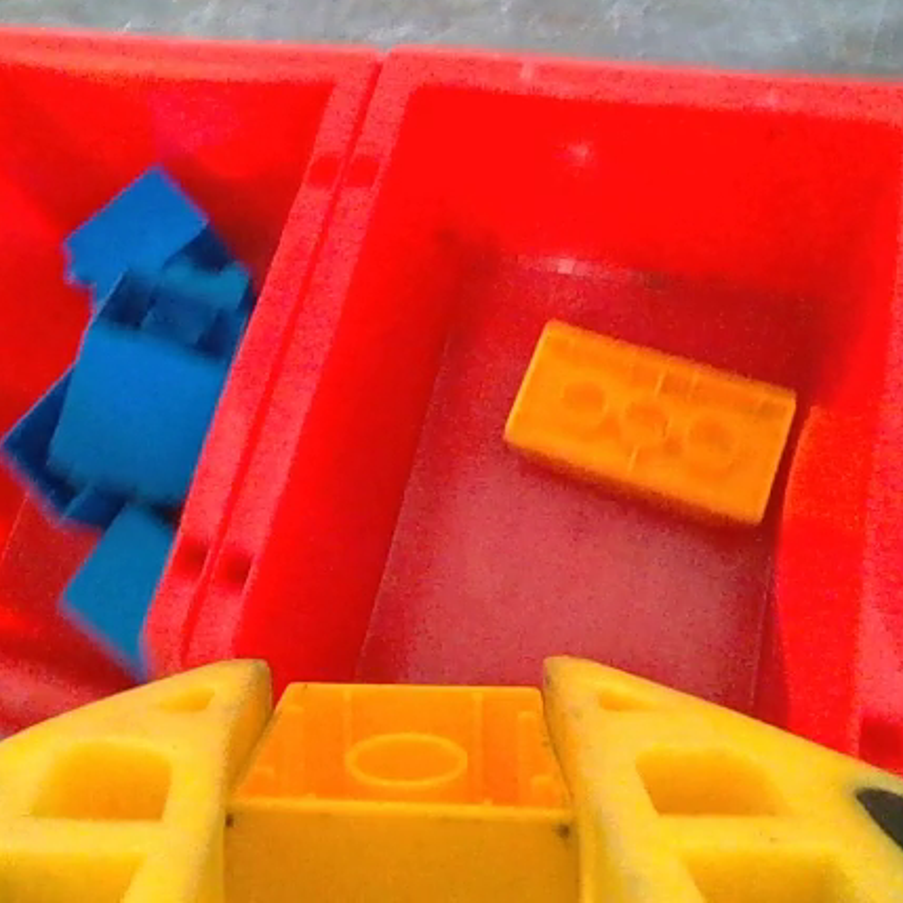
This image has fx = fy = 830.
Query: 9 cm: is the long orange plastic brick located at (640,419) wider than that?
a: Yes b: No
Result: b
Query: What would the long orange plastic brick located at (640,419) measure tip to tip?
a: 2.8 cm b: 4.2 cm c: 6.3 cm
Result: c
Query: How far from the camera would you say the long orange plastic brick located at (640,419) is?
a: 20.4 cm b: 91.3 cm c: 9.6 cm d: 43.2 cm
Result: a
